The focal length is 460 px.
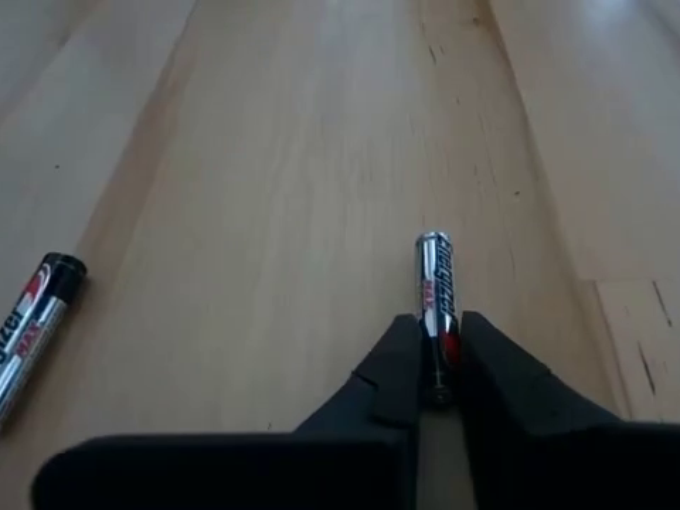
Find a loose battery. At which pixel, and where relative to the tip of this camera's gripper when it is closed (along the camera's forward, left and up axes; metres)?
[12, 344], offset (-0.002, 0.091, 0.000)

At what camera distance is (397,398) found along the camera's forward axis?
6.7cm

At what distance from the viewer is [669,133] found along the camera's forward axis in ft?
0.460

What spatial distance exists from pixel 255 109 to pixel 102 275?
0.237 feet

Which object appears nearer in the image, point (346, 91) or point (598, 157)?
point (598, 157)

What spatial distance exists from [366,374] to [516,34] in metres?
0.162

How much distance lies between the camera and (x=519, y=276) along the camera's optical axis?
0.114m

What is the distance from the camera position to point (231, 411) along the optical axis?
0.101m

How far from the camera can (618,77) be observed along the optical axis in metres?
0.159

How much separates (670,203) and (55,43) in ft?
0.737

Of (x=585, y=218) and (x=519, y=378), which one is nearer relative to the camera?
(x=519, y=378)

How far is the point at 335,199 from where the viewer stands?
0.134m

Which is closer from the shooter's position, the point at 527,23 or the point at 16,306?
the point at 16,306

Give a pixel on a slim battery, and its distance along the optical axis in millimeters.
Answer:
[439,292], 104 millimeters

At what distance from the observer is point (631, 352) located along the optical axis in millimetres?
100

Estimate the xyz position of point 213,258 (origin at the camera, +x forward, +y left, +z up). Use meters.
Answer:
(0.124, 0.033, -0.001)

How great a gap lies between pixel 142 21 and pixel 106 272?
124 millimetres

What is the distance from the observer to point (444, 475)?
0.293 ft

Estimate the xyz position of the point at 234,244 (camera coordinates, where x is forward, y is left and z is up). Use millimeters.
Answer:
(126, 28, 3)
